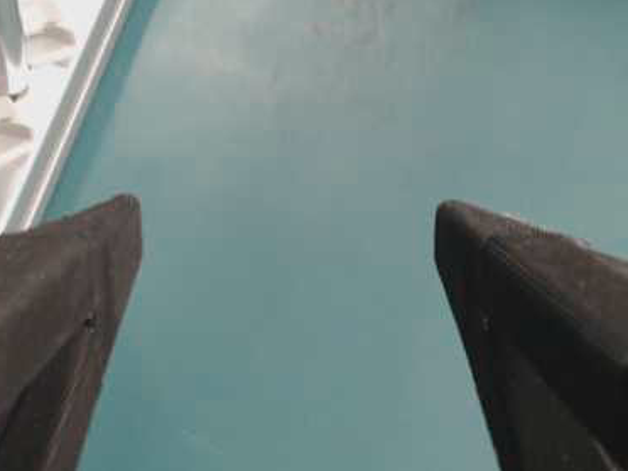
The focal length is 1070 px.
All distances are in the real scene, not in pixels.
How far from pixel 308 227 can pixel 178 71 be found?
6.4cm

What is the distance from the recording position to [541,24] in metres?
0.350

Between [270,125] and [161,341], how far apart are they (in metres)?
0.075

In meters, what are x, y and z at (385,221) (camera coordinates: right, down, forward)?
(0.020, -0.004, 0.303)

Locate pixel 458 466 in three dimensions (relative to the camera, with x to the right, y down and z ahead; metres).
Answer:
(0.036, 0.057, 0.272)

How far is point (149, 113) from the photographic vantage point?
309 millimetres

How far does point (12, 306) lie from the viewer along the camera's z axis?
10.5cm

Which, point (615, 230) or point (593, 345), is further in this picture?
point (615, 230)

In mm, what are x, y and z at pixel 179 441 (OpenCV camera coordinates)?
(-33, 50, 264)

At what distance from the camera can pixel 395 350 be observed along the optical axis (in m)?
0.285

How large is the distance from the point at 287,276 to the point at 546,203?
3.17 inches

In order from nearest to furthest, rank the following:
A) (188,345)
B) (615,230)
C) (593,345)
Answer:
(593,345) → (188,345) → (615,230)

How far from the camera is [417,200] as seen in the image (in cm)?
30.9

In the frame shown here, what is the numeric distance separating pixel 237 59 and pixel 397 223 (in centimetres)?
7.1

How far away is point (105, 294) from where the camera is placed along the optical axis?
0.144 metres

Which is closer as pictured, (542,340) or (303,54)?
(542,340)

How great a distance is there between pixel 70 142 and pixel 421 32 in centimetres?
11.8

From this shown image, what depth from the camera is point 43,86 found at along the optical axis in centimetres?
27.0

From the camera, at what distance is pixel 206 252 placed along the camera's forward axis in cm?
29.0

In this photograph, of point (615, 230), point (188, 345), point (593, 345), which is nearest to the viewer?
point (593, 345)

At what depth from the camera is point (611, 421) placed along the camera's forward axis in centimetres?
10.3

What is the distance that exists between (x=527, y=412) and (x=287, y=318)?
15.4 cm

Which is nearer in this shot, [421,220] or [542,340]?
[542,340]
